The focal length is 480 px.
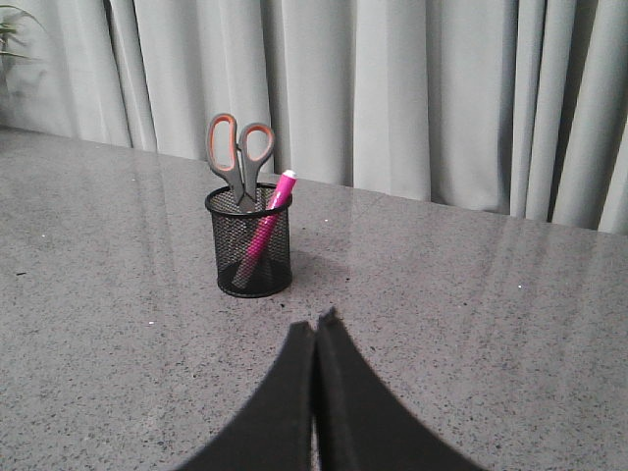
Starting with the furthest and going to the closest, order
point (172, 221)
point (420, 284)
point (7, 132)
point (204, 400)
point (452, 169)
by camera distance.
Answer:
point (7, 132) > point (452, 169) > point (172, 221) > point (420, 284) > point (204, 400)

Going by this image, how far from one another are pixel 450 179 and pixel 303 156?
0.244 meters

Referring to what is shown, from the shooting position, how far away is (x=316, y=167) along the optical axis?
0.812m

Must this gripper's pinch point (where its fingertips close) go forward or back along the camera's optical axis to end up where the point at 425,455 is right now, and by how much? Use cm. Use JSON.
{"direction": "back", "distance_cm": 5.5}

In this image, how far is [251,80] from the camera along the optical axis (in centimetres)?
79.7

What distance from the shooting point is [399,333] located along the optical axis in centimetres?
44.2

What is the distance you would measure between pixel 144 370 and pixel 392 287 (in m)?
0.256

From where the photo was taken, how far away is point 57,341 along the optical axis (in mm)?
432

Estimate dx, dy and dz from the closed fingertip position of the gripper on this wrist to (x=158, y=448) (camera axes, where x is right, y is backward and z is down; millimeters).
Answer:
(-108, -211, 119)

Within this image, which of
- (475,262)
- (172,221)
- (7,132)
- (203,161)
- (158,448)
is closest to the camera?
(158,448)

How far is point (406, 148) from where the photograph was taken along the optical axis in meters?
0.723

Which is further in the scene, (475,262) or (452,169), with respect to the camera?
(452,169)

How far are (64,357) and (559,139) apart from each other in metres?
0.640

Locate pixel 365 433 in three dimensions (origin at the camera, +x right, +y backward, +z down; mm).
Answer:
(7, -68, 29)

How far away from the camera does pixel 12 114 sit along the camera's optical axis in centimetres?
115.6

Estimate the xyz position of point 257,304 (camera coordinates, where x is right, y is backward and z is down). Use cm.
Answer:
(-6.1, -48.3, 8.0)

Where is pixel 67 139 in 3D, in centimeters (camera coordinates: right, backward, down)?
(-54.7, -105.7, -18.7)

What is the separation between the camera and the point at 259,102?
2.670ft

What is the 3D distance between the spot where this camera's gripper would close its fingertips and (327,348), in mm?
23

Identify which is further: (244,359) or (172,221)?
(172,221)

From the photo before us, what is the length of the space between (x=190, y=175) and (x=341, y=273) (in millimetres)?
412

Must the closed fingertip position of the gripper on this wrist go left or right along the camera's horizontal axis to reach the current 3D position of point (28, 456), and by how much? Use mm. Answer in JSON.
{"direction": "left", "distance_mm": 193}

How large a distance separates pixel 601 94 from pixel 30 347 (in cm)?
68.6

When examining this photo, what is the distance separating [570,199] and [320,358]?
0.675 meters

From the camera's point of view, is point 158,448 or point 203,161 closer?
point 158,448

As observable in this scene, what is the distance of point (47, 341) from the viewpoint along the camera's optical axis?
43.2 cm

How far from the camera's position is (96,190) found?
0.772 metres
